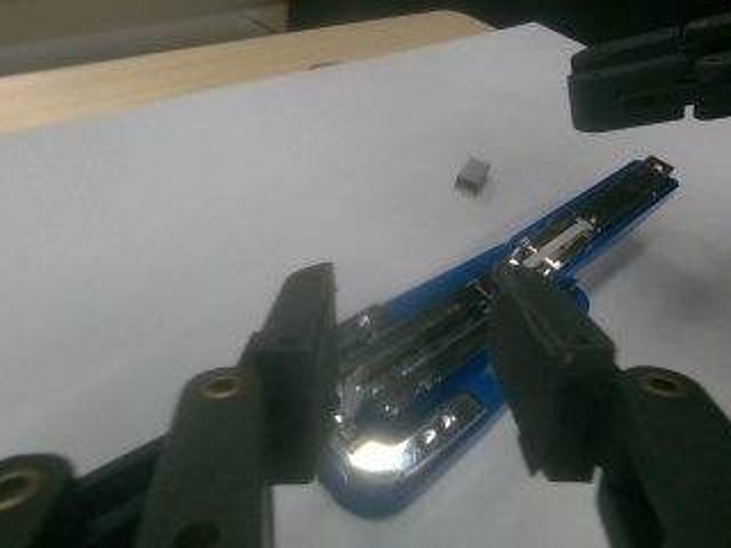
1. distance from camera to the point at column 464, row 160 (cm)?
It's roughly 29.0 cm from the lens.
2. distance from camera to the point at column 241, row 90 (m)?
Roughly 0.300 m from the viewpoint.
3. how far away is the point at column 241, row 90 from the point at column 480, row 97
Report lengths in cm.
Estimated: 17.0 cm.
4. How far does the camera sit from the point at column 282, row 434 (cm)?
Depth: 7.6 cm.
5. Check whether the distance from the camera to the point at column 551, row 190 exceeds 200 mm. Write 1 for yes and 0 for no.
1
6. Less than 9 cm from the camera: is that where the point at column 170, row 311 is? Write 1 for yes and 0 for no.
0
